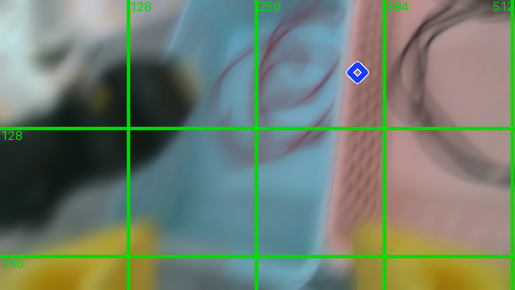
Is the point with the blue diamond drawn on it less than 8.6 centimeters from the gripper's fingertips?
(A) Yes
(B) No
(B) No
